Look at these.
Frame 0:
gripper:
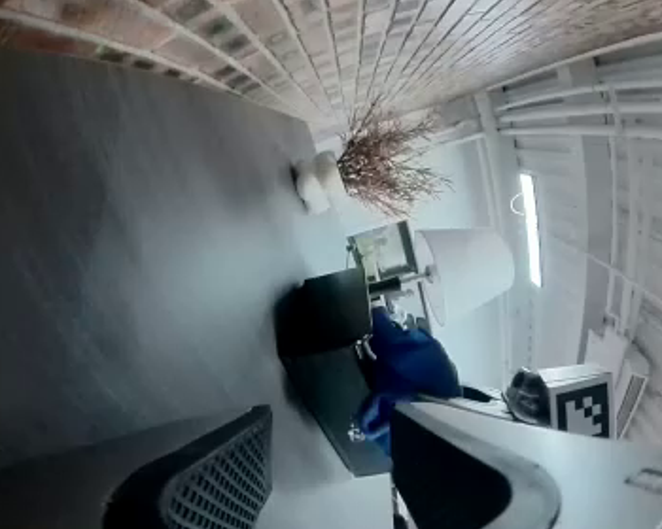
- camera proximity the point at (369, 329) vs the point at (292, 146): The point at (369, 329).
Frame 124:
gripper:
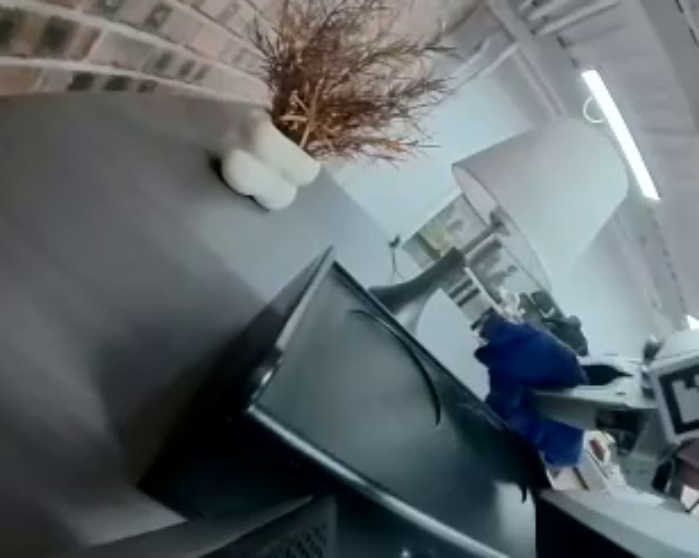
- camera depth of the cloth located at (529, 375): 27.9 cm.
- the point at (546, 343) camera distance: 27.8 cm.
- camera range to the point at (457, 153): 341.5 cm.
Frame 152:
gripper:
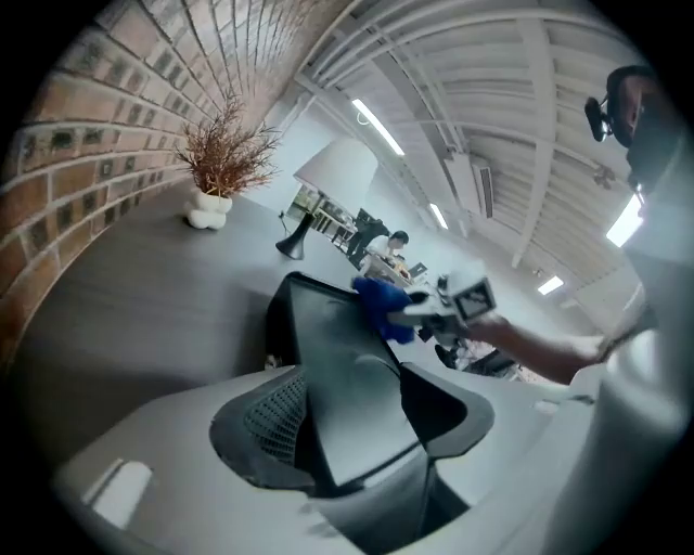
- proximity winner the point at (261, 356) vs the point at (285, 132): The point at (261, 356).
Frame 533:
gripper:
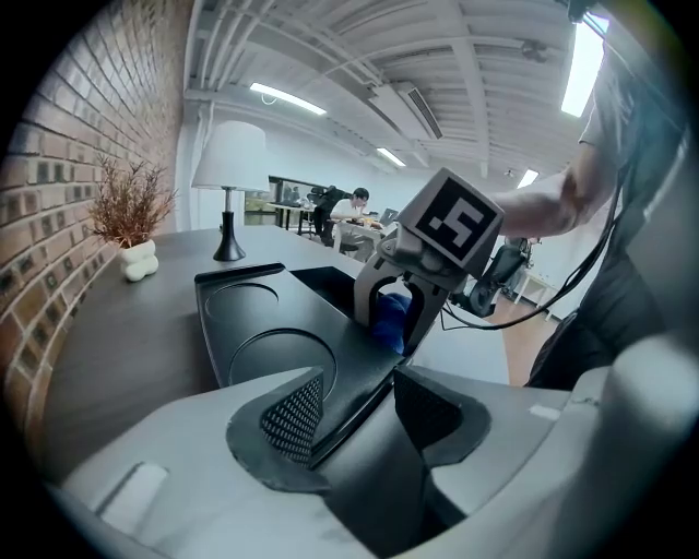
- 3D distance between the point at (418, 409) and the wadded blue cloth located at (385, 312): 12.2 cm.
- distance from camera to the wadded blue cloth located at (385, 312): 18.7 cm.
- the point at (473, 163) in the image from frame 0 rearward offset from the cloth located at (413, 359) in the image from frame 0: 319.6 cm.
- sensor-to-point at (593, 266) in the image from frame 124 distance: 339.1 cm.
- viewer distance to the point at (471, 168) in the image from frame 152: 187.7 cm.
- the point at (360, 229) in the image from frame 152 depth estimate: 244.2 cm.
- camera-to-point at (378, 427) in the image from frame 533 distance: 14.2 cm.
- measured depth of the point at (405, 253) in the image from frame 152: 499.3 cm.
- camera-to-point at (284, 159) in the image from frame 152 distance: 267.8 cm.
